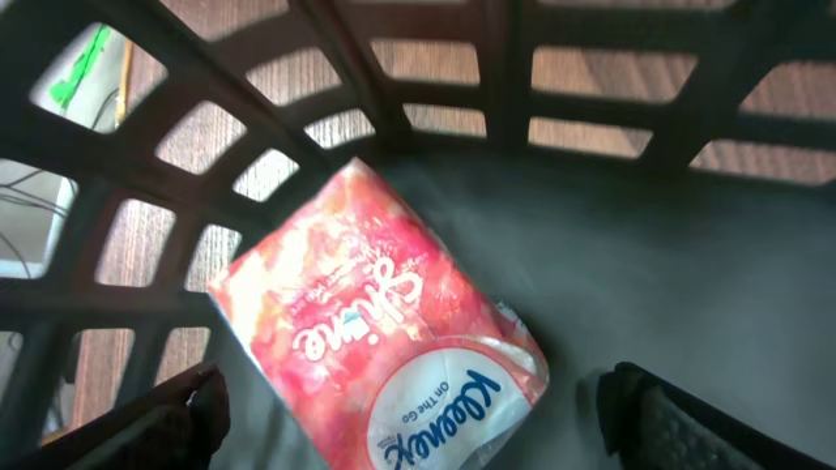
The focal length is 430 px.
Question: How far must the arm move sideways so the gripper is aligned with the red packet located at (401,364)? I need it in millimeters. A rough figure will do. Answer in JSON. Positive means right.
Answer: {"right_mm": -3}

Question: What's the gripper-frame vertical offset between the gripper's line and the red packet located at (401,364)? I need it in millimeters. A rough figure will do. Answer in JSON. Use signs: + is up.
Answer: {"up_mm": 3}

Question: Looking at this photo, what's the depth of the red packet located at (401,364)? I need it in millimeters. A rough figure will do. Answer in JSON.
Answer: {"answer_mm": 96}

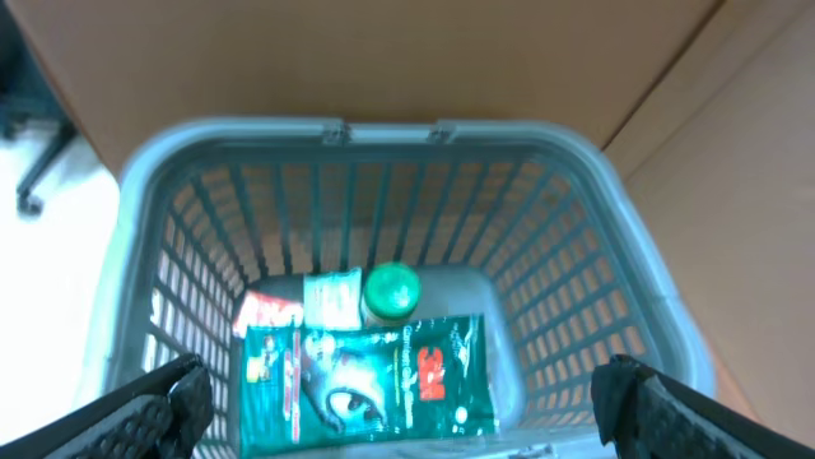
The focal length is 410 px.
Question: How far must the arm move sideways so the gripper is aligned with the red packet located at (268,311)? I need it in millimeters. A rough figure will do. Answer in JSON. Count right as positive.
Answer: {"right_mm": -169}

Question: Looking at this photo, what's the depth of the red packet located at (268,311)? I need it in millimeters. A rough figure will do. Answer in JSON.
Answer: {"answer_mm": 495}

